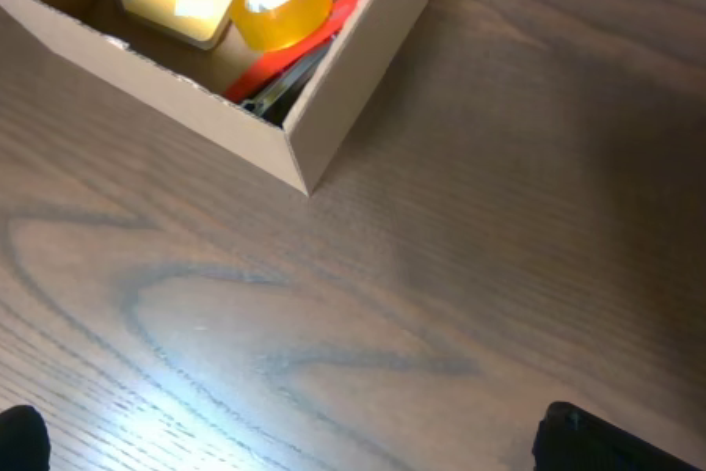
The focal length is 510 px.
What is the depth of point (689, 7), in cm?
27.4
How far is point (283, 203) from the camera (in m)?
0.29
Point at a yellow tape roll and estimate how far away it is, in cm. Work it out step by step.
Location: (280, 11)
Edges: (231, 14), (328, 14)
Span in pixels = 328 − 231 = 97 px
True span ≈ 5.2 cm
Depth = focal length × true span ÷ span in pixels = 510 × 5.2 ÷ 97 = 27.3 cm
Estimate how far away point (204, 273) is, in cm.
29.3
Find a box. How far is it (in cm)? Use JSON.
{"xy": [143, 66], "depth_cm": 21.2}
